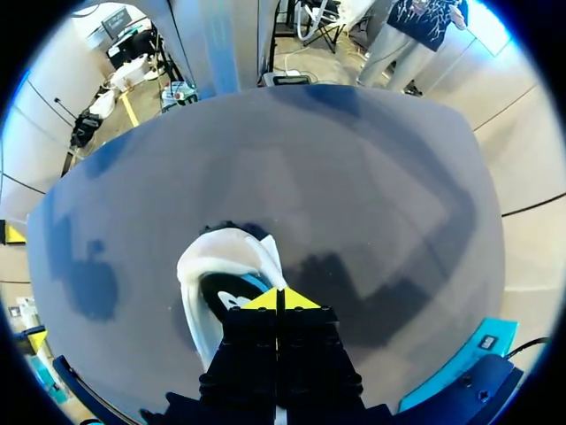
I want to know how far the insole at (232, 300) is from the point at (373, 80). (in centimeters)

Measured point to point, the insole at (232, 300) and the point at (373, 80) are 168.7 cm apart.

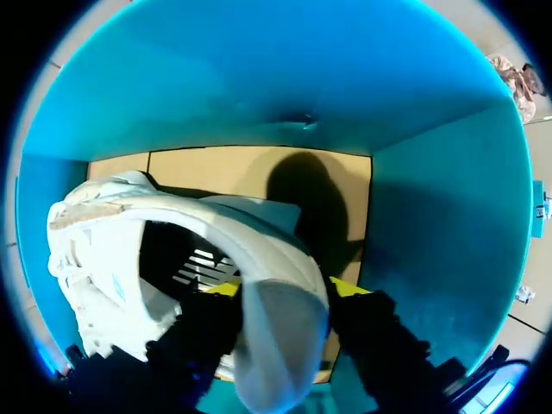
I want to know how far the point at (367, 217) is from the point at (271, 197). (in centimeters)

Measured point to point, the point at (367, 217) and the point at (271, 197) are 8.6 cm apart.

